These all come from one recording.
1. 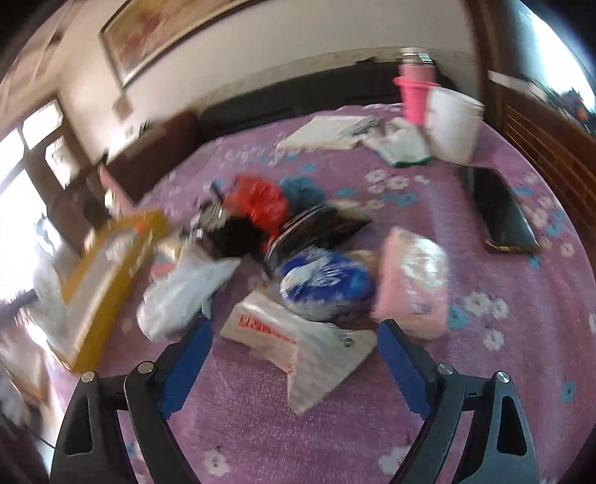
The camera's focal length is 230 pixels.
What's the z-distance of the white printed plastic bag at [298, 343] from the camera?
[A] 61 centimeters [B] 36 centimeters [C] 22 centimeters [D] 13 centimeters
D

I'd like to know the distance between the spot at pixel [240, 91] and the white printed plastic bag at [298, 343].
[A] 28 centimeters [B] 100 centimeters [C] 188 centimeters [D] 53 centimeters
C

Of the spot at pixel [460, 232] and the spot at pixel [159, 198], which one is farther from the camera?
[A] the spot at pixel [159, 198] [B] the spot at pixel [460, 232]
A

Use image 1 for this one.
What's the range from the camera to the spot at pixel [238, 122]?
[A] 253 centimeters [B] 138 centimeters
B

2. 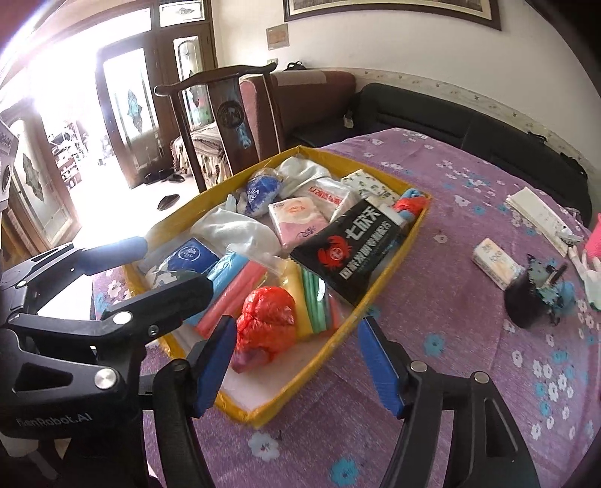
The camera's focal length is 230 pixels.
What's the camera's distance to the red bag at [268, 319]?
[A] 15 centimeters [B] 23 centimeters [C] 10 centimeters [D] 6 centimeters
A

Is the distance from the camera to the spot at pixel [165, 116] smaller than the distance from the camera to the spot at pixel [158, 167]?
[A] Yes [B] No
A

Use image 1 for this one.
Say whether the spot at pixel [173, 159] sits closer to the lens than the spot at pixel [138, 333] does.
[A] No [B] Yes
A

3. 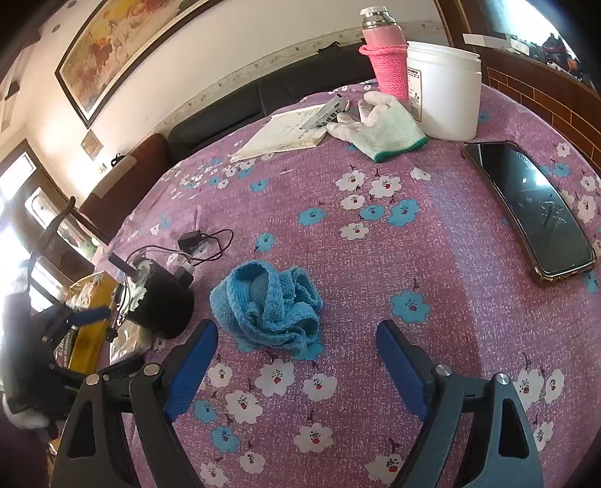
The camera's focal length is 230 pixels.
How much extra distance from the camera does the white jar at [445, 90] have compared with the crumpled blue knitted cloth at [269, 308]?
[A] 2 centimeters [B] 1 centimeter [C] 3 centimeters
C

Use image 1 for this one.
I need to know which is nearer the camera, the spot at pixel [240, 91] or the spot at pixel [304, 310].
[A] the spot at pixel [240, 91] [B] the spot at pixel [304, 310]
B

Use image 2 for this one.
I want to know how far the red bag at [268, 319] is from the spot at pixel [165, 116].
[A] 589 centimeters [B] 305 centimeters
B

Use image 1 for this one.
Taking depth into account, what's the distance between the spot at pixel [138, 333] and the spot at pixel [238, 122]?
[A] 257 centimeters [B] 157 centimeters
B

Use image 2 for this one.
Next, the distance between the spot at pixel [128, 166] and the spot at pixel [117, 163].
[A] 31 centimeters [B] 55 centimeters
A

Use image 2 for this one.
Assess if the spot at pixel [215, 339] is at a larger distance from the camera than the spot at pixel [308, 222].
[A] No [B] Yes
A

